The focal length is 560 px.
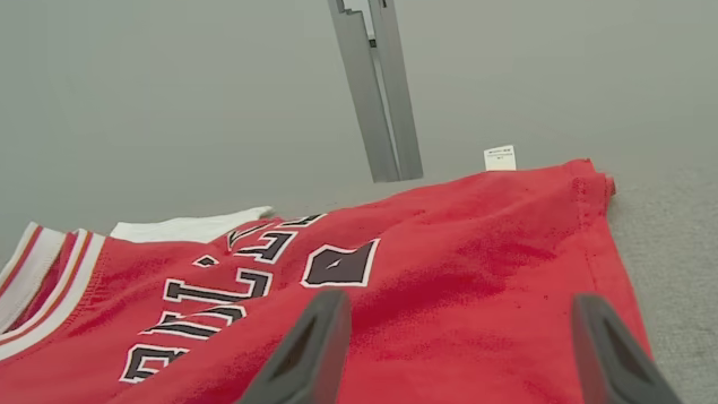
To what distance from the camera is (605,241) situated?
12.43 inches

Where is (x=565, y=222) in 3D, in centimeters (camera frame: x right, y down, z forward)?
(12.7, 1.2, 33.0)

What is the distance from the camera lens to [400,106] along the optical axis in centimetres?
76.7

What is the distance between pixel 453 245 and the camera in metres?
0.300

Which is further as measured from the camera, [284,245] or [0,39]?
[0,39]

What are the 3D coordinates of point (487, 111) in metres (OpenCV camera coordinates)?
(0.172, -0.120, 0.742)

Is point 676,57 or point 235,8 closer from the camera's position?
point 676,57

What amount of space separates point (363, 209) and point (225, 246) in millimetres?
95

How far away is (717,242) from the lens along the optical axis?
302mm

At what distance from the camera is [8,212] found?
0.976 meters

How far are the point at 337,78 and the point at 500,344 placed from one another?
56.8 cm

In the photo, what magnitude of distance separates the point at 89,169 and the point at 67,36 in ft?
0.631

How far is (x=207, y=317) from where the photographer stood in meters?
0.326

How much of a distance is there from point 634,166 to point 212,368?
0.341m

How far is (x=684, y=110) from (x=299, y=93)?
1.666 feet

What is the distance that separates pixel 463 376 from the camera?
0.247 m

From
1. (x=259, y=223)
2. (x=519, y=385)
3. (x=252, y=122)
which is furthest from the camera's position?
(x=252, y=122)

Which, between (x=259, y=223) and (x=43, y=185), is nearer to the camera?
(x=259, y=223)

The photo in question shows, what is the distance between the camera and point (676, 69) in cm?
66.7

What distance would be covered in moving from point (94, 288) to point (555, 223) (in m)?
0.288

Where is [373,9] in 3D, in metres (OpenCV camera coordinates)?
(0.021, -0.236, 0.721)

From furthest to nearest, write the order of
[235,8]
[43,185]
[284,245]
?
[43,185] > [235,8] > [284,245]

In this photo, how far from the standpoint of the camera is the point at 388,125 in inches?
30.77
